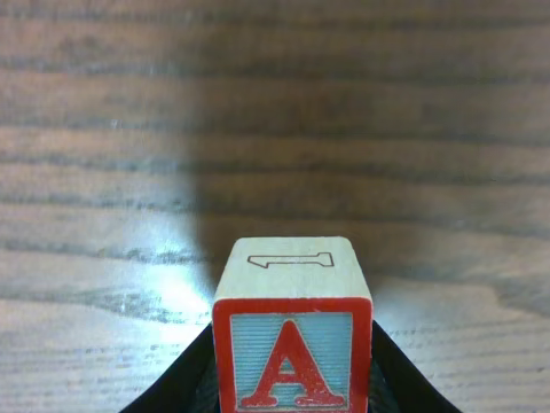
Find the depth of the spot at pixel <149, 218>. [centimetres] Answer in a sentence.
The spot at pixel <149, 218> is at a depth of 9.6 centimetres.

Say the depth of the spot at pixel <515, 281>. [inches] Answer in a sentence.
The spot at pixel <515, 281> appears at a camera distance of 3.8 inches.

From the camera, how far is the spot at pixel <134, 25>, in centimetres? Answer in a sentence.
The spot at pixel <134, 25> appears at a camera distance of 8.3 centimetres.

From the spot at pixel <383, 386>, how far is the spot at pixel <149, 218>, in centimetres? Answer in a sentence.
The straight-line distance between the spot at pixel <383, 386> and the spot at pixel <149, 218> is 6.6 centimetres.

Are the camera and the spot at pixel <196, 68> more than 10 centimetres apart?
No.

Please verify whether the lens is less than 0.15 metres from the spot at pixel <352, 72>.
Yes.

